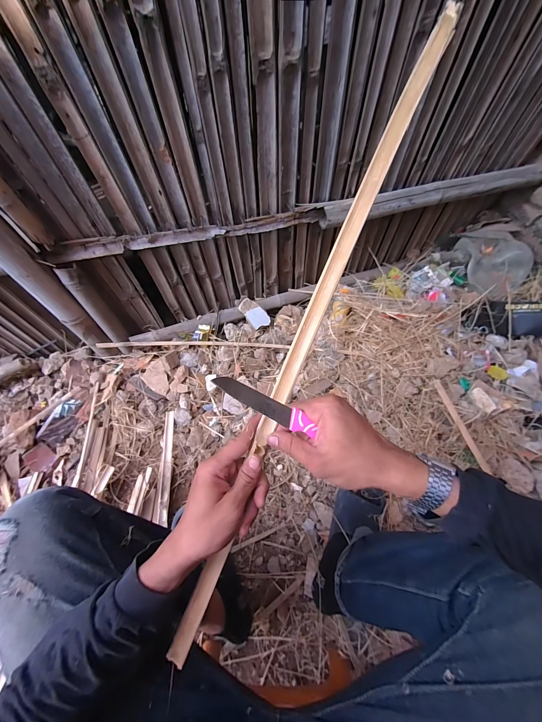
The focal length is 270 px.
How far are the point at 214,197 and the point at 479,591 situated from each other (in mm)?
818

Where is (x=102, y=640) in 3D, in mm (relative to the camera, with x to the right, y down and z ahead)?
(-158, 260, 266)

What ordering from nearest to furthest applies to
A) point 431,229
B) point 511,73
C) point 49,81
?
point 49,81 → point 511,73 → point 431,229

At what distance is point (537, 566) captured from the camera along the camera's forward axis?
0.224 metres

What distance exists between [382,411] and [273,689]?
26.36 inches

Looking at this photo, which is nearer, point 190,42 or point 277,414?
point 277,414

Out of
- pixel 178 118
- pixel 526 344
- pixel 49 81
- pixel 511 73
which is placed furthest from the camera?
pixel 526 344

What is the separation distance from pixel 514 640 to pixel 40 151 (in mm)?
932

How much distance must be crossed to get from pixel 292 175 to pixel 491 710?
887 millimetres

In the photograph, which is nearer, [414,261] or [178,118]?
[178,118]

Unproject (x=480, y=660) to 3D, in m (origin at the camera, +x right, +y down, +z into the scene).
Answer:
(0.208, 0.295, 0.284)

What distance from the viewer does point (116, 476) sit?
0.775m

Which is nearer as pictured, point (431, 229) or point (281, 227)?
point (281, 227)

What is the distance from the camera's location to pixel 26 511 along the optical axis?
0.354m

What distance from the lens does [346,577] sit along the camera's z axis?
545 mm

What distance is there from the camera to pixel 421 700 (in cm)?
30.1

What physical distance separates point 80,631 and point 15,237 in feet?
2.180

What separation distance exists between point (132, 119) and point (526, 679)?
902 millimetres

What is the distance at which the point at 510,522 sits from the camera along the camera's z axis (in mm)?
229

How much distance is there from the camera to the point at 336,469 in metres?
0.265

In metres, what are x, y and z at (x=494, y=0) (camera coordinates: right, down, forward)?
(0.427, -0.692, 0.499)

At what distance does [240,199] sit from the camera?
65.6 centimetres

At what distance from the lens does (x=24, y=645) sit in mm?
313
